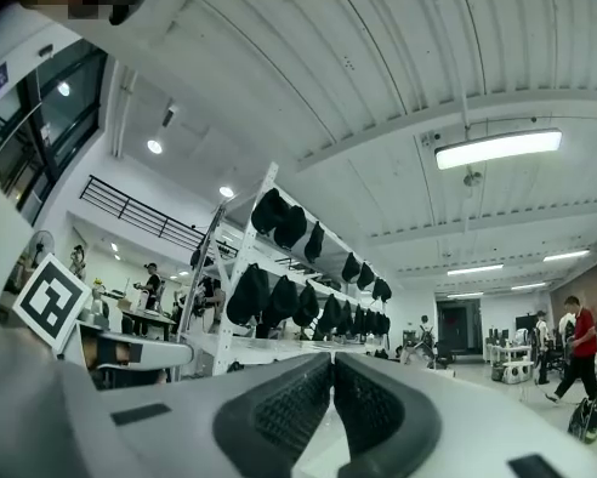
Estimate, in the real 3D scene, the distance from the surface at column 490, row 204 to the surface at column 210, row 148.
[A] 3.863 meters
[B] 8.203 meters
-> A
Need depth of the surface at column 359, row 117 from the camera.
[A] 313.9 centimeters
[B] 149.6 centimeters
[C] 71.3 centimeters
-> B
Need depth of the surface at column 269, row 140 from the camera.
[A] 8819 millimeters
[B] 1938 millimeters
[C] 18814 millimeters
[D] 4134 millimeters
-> B
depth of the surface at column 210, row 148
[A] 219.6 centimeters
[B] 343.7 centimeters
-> A
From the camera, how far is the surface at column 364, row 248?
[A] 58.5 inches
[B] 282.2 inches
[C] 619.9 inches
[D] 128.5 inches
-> D
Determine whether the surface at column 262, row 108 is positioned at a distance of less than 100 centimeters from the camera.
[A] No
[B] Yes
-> A
